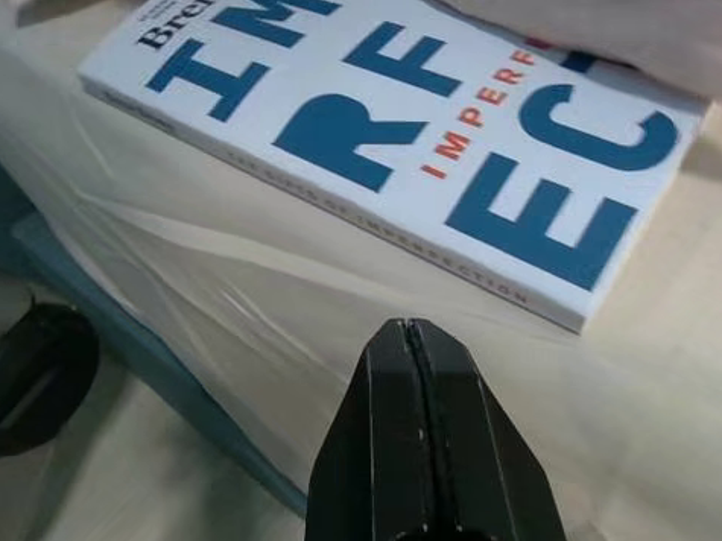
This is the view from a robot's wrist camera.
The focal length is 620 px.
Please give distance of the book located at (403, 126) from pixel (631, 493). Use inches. 4
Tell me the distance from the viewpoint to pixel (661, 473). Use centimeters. 14
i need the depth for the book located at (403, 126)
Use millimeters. 177
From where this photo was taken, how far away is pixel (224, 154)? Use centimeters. 20
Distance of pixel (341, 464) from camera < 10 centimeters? yes
